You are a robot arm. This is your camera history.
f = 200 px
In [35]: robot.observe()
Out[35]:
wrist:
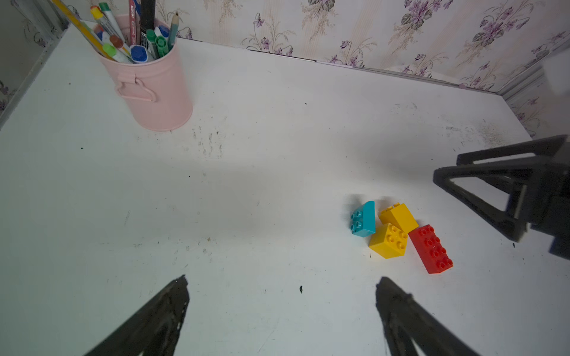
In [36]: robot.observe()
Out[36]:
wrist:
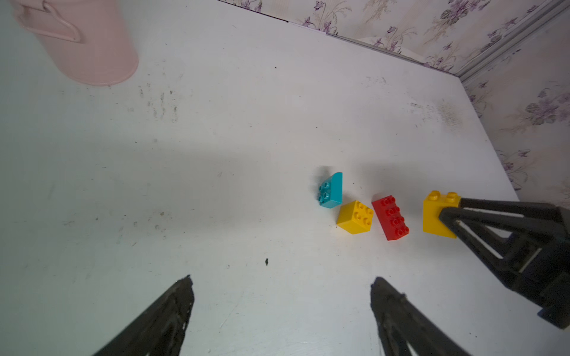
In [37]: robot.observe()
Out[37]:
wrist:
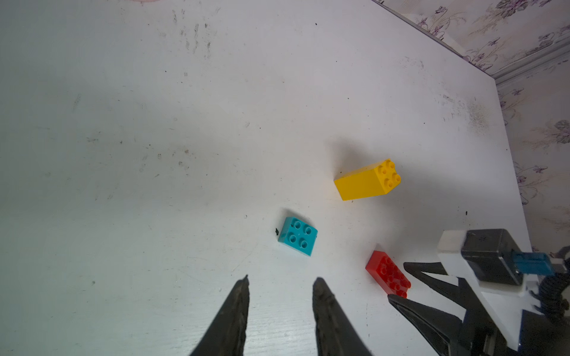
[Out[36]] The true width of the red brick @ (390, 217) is 0.04 meters.
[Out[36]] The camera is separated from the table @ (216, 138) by 0.30 meters.
